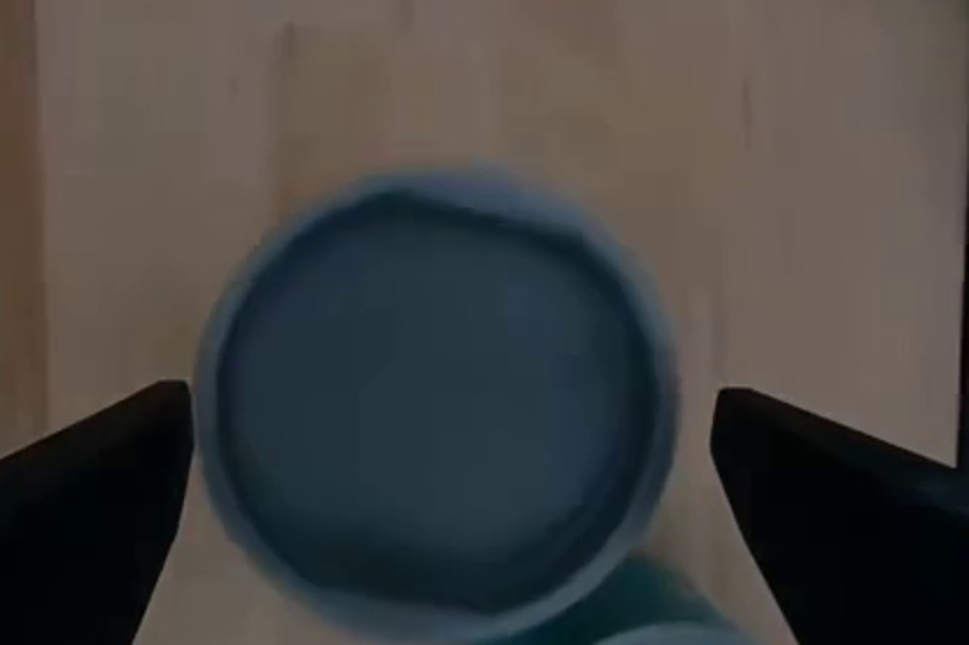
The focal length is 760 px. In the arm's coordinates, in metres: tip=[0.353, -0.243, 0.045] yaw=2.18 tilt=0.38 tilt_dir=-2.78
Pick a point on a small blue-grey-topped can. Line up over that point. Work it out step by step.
Small blue-grey-topped can: at (439, 431)
Going straight down, the gripper lands at: (469, 428)
Gap right in the picture ≈ -0.004 m
Gap up in the picture ≈ -0.001 m
Picture right, in the arm's axes = (cos(yaw), sin(yaw)) = (cos(2.18), sin(2.18)) = (-0.572, 0.820)
Picture up, in the arm's axes = (-sin(yaw), cos(yaw)) = (-0.820, -0.572)
Move = gap right · picture right + gap up · picture up = -0.004 · (-0.572, 0.820) + (-0.001) · (-0.820, -0.572) = (0.003, -0.003) m
New position = tip + move = (0.353, -0.243) + (0.003, -0.003) = (0.356, -0.246) m
Distance to move = √(0.003² + (-0.003)²) = 0.004 m
Lined up to begin with (within 0.02 m)? 0.004 < 0.02, so yes
